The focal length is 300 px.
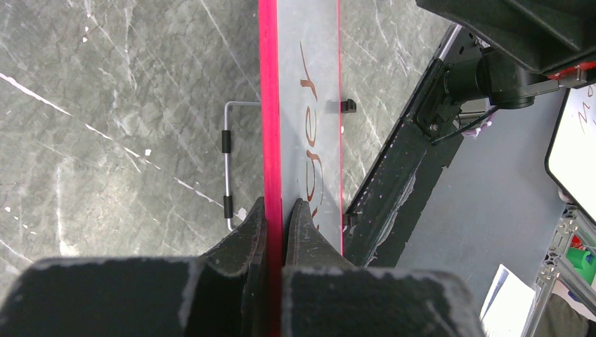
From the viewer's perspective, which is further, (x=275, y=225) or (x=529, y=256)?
(x=529, y=256)

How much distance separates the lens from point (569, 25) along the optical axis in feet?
0.47

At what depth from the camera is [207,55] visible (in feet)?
1.12

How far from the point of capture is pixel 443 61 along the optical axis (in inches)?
19.36

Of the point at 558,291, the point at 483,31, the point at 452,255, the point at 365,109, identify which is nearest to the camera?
the point at 483,31

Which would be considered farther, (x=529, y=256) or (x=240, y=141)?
(x=529, y=256)

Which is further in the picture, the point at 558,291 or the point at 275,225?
the point at 558,291

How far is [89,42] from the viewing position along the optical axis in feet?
0.96

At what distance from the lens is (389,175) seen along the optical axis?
458mm

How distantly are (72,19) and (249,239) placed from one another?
0.32 meters

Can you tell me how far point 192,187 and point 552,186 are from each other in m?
0.75

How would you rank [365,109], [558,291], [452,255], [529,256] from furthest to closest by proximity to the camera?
[558,291] → [529,256] → [452,255] → [365,109]

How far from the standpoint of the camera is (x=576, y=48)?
144 millimetres

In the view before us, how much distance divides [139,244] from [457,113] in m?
0.50

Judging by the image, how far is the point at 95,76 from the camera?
0.30 meters

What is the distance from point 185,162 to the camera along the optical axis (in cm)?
33.7

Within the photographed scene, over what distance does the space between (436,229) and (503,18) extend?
417 mm

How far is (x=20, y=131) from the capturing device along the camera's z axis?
27.5 centimetres

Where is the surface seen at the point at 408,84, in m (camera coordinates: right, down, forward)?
(0.173, -0.133, 0.468)

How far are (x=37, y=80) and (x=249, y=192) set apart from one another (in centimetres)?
23.2

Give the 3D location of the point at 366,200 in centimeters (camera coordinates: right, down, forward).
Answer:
(10.1, 4.4, 44.3)

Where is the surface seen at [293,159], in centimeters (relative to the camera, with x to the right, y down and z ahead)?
(-0.2, -0.5, 13.4)

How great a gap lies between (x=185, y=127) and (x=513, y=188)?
618 millimetres
